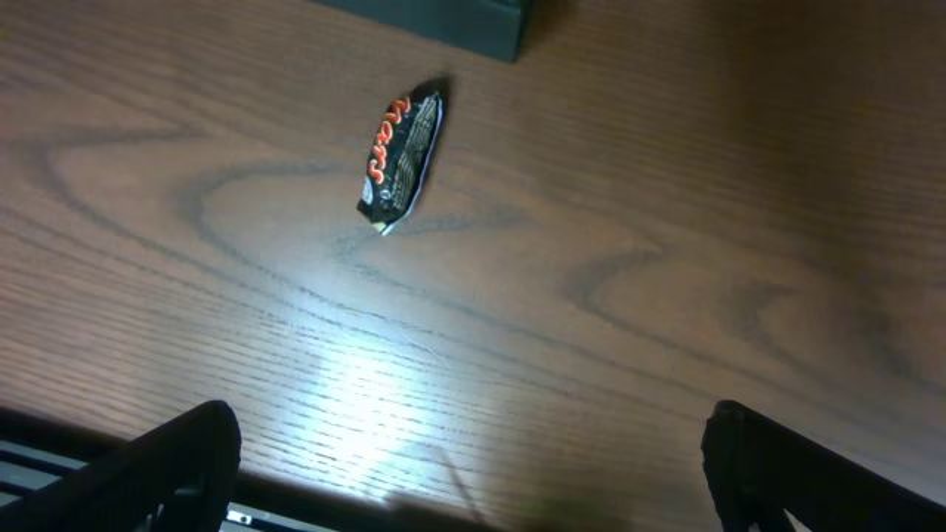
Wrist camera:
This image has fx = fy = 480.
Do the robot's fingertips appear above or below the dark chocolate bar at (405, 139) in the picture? below
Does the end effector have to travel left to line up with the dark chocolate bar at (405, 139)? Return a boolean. true
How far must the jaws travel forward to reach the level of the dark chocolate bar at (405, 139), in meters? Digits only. 0.180
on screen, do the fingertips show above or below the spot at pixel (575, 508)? above
